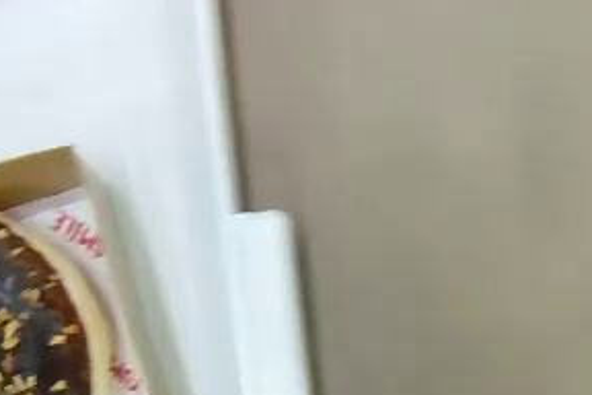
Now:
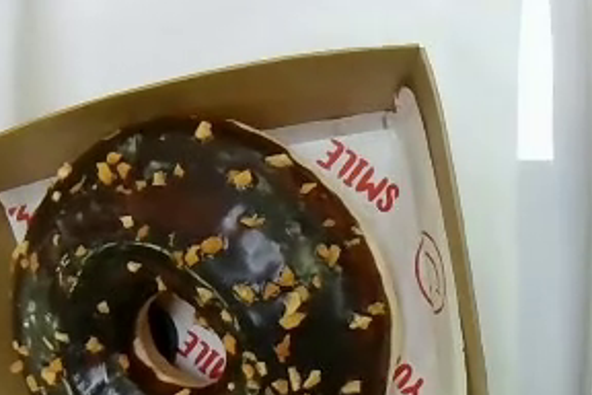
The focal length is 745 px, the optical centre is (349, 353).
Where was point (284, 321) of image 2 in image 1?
[4, 344]
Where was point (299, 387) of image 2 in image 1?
[23, 388]
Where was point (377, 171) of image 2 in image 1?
[91, 228]
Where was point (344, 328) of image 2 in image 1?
[46, 345]
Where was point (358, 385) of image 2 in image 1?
[65, 384]
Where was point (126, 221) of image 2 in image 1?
out of view
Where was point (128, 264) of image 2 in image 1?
out of view
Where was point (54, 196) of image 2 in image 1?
out of view
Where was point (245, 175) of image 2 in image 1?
out of view
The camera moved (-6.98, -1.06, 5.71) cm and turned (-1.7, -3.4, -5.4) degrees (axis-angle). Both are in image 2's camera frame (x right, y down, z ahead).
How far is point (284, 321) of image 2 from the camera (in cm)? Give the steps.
Match in image 1: (4, 344)
Lens distortion: too large to triangulate
Depth ≈ 13.7 cm
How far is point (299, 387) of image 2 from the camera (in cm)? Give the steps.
Match in image 1: (23, 388)
Lens distortion: too large to triangulate
Depth ≈ 14.2 cm
